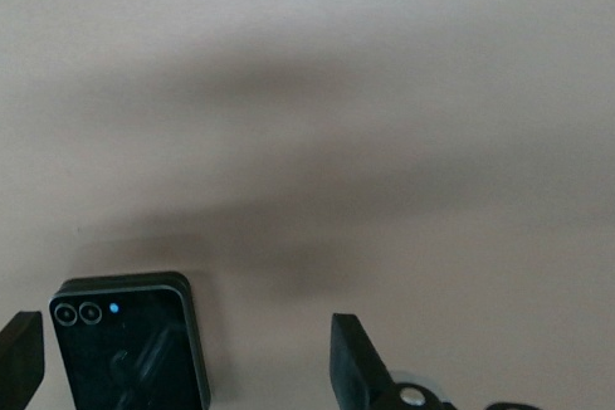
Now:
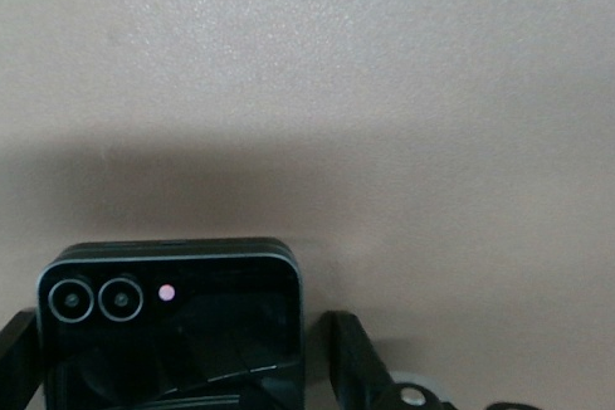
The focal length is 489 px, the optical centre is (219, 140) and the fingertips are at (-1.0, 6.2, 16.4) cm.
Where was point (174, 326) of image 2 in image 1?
[121, 324]
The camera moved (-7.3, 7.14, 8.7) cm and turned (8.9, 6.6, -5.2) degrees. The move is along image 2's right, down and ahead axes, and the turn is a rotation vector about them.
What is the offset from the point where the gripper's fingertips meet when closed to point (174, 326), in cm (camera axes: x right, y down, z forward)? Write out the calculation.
Same point in image 1: (121, 324)
Lens distortion: small
Corrected for the turn = (121, 324) rotated by (-8.9, -6.6, 5.2) degrees = (29, 411)
Parallax in x = 29 − 174 = -145 px
Pixels from centre = 29 − 219 = -190 px
Depth = (focal length × move right − pixels from centre × move ahead) / parallax = (489 × (-7.3) − (-190) × 8.7) / (-145) = (-3569.7 − (-1653)) / (-145) = -1916.7 / (-145) = 13.2 cm
Right of the camera = (x − centre x) × depth / focal length = (174 − 219) × 13.2 / 489 = -1.2 cm
Down from the camera = (y − centre y) × depth / focal length = (326 − 140) × 13.2 / 489 = 5.0 cm
Offset = (right, down, depth) − fingertips = (-1.2, 5.0, 13.2) − (-1.0, 6.2, 16.4) = (-0.2, -1.2, -3.2) cm
Would the fingertips close on that exact spot? maybe
